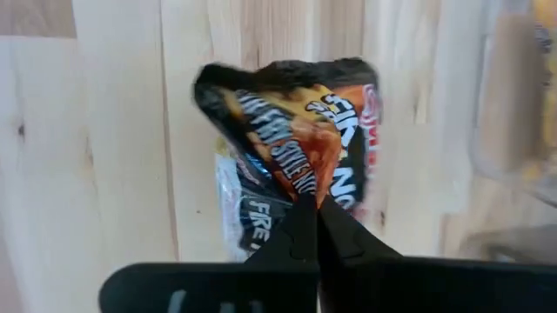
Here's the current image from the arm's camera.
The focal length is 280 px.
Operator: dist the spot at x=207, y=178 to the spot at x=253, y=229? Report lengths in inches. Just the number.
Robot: 2.8
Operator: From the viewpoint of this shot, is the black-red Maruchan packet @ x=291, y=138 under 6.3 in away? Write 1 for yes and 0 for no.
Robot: 1
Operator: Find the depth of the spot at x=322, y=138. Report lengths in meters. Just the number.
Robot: 0.100
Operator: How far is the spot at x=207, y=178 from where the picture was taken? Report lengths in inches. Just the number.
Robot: 7.0
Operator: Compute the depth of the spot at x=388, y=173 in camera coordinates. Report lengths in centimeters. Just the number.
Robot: 20.1
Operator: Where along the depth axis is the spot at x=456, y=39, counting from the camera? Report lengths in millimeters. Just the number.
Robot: 191
